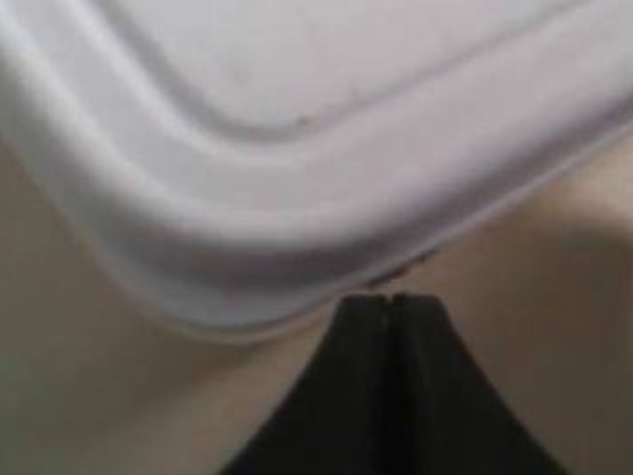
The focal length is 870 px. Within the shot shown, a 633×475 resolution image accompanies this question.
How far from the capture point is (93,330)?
14.6 cm

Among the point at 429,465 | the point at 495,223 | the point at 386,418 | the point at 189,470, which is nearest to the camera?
the point at 429,465

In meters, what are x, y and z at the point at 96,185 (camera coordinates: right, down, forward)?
(-0.036, -0.009, 0.149)

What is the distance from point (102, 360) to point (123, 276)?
1.4 centimetres

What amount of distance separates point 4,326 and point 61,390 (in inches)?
0.53

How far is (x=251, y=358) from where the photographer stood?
0.148 metres

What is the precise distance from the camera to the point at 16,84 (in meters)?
0.155

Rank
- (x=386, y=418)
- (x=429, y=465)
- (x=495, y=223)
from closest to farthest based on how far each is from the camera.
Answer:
(x=429, y=465) < (x=386, y=418) < (x=495, y=223)

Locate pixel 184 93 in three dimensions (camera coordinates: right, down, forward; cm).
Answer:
(-2.4, -2.6, 15.9)

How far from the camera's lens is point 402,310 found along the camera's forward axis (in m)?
0.111

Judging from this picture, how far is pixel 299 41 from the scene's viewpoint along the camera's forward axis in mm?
166

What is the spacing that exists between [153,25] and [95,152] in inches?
1.10

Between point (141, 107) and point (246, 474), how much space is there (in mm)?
93

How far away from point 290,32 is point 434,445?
10.3cm

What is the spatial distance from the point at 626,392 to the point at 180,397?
0.251 ft

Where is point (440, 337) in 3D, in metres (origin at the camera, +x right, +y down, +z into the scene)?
(0.014, 0.011, 0.103)

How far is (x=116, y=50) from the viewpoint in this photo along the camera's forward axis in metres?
0.159

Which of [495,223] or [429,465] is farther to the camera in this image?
[495,223]

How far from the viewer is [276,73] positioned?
0.163 metres

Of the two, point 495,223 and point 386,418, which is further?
point 495,223

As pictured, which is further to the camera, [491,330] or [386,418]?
[491,330]

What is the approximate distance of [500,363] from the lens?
0.154 meters

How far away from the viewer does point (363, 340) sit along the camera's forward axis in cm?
10.2
